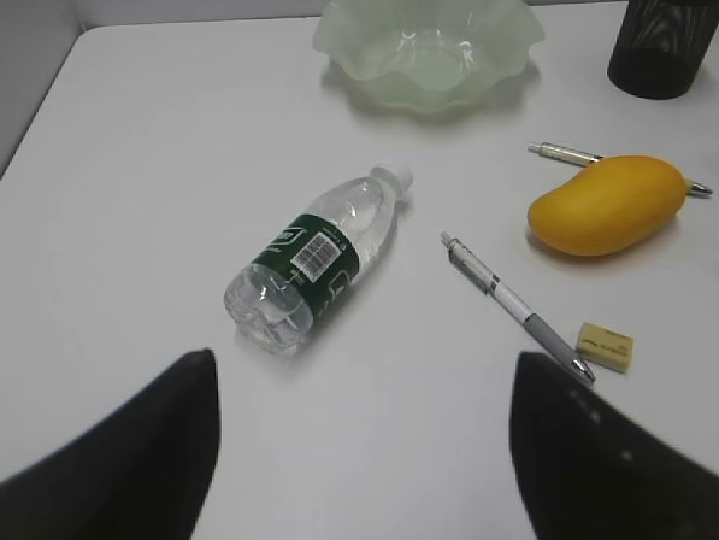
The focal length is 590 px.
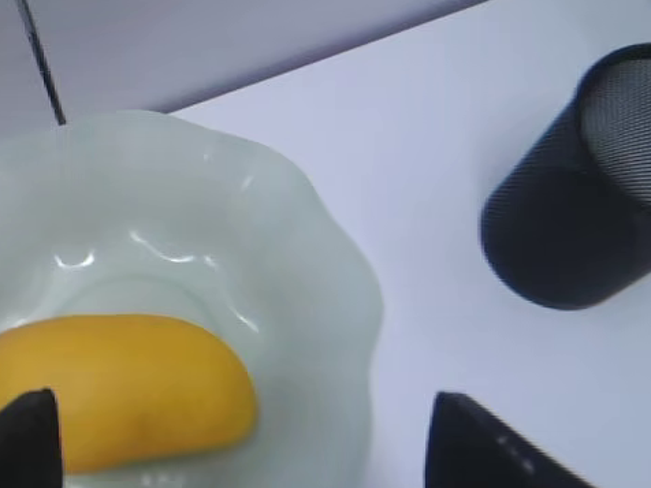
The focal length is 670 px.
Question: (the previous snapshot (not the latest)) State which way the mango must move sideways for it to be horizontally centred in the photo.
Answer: left

